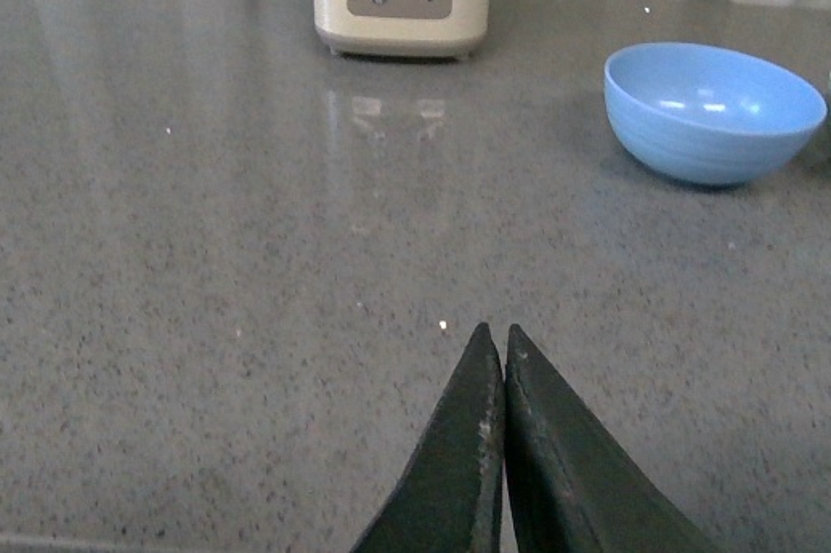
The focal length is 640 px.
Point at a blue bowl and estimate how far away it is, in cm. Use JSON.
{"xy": [714, 111], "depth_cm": 44.9}
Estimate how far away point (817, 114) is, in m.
0.375
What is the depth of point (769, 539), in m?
0.218
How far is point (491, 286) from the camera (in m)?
0.318
